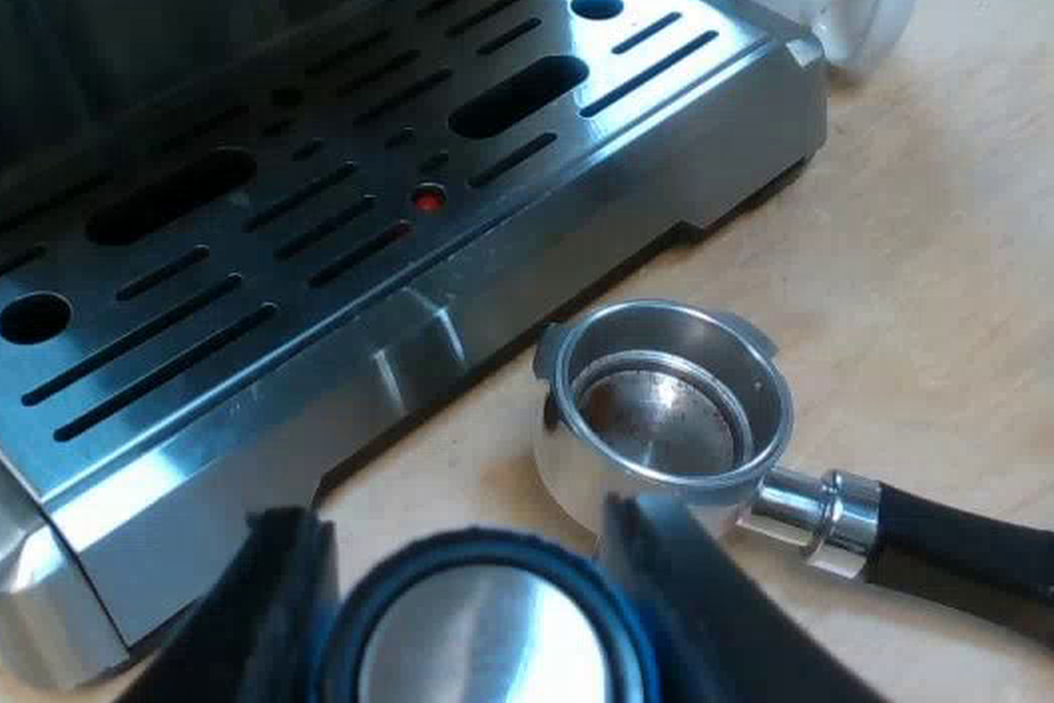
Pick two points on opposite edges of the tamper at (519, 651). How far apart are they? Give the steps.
Actual size ≈ 2.5 cm
Edge pixels: (321, 651), (652, 651)
Size in pixels = 652 − 321 = 331 px
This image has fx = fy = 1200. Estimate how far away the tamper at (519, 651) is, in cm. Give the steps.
Distance from the camera = focal length × actual size / size in pixels = 1200 × 2.5 / 331 = 9.1 cm
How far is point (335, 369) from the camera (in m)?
0.318
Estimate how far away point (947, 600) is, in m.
0.309
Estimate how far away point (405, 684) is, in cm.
8.8
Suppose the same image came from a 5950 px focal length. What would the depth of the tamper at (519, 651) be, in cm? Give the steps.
Distance from the camera = focal length × actual size / size in pixels = 5950 × 2.5 / 331 = 44.9 cm
